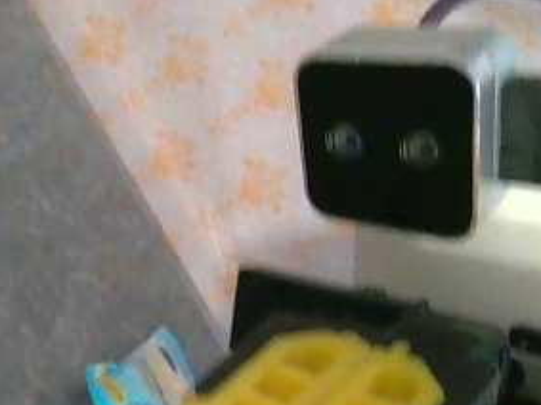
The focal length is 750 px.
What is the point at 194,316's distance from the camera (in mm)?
668

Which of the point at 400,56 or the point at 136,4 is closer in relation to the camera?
the point at 400,56

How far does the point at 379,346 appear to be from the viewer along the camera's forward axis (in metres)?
0.17

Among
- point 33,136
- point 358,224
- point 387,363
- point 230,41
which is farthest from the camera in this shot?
point 230,41

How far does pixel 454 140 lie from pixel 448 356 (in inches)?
1.76

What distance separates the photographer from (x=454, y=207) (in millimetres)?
173

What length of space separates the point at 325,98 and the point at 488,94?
0.03 m

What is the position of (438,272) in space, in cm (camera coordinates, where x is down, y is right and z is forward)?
(1.7, 4.0, 19.3)

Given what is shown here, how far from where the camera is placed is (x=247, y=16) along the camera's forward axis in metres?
0.73

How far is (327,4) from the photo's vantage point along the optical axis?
0.71 metres

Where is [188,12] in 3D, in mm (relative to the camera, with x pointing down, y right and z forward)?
(-185, -81, 739)

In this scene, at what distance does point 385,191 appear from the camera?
0.590ft

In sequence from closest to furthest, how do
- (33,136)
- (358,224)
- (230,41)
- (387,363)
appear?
1. (387,363)
2. (358,224)
3. (33,136)
4. (230,41)

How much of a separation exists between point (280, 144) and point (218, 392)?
587 mm

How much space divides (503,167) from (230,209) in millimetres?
575

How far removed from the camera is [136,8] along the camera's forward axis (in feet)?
2.46

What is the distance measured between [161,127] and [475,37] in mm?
604

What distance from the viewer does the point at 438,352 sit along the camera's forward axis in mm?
162

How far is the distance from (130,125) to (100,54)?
8.0 cm

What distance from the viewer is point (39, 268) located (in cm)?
47.2

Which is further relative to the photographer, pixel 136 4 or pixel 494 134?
pixel 136 4

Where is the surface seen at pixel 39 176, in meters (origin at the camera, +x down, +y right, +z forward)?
(-0.020, -0.171, 0.542)
